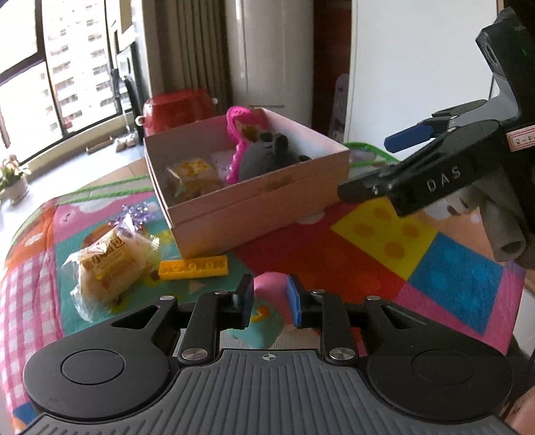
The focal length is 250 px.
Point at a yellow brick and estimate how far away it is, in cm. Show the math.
Pixel: (193, 268)
Edges: (192, 258), (194, 279)
Size in pixels = √((194 - 192)² + (279 - 258)²) = 21 px
Physical size ≈ 1.8 cm
Depth = focal length · physical size / size in pixels = 250 · 1.8 / 21 = 21.4 cm
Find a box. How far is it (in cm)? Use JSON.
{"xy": [254, 214], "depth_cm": 22.7}
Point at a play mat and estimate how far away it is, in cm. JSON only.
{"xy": [451, 278], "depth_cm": 19.5}
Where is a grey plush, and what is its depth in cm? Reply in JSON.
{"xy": [268, 157], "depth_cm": 23.8}
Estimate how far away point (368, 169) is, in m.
0.35
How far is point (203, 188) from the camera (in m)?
0.26
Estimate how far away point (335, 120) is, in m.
1.07
